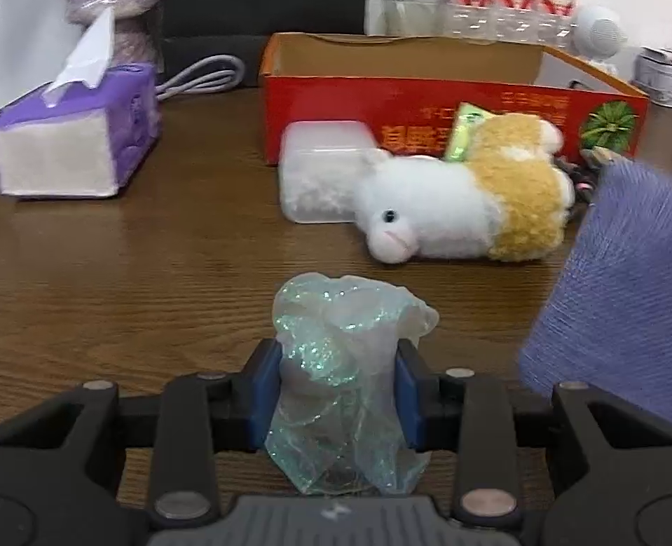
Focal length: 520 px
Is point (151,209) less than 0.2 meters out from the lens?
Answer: No
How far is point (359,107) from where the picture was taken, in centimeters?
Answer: About 36.3 centimeters
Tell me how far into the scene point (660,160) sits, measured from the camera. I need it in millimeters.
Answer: About 440 millimeters
